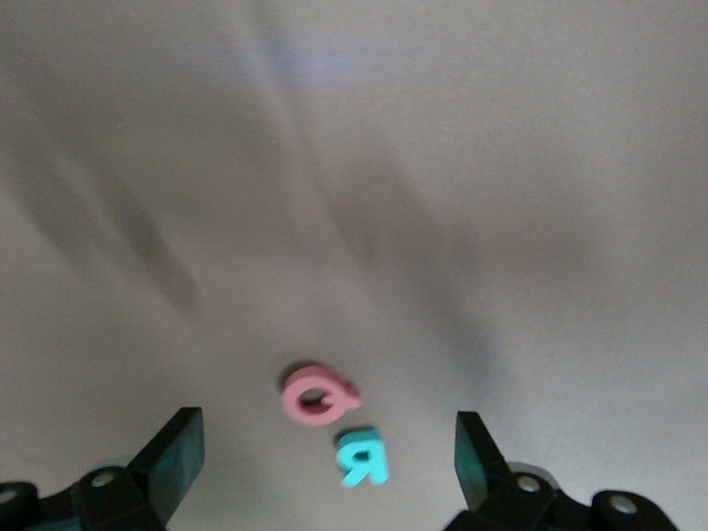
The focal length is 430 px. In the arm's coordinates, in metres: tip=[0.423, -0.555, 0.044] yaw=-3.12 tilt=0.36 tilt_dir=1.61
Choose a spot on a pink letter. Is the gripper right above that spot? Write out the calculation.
Pink letter: at (340, 398)
Going straight down, the gripper lands at: (335, 351)
Gap right in the picture ≈ 0.002 m
Gap up in the picture ≈ -0.025 m
Picture right, in the arm's axes = (cos(yaw), sin(yaw)) = (cos(-3.12), sin(-3.12)) = (-1.000, -0.022)
Picture up, in the arm's axes = (-sin(yaw), cos(yaw)) = (0.022, -1.000)
Move = gap right · picture right + gap up · picture up = 0.002 · (-1.000, -0.022) + (-0.025) · (0.022, -1.000) = (-0.003, 0.025) m
Goal = tip + move = (0.423, -0.555) + (-0.003, 0.025) = (0.420, -0.530) m
Length of the move = √((-0.003)² + 0.025²) = 0.025 m
Lined up (within 0.02 m)? 0.025 ≥ 0.02, so no
